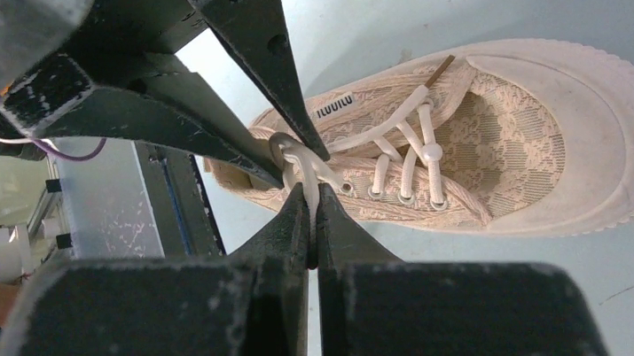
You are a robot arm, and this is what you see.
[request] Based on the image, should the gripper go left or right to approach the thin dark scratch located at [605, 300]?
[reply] right
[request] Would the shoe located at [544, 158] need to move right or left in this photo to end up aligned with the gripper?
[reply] left
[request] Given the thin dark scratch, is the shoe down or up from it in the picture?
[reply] up
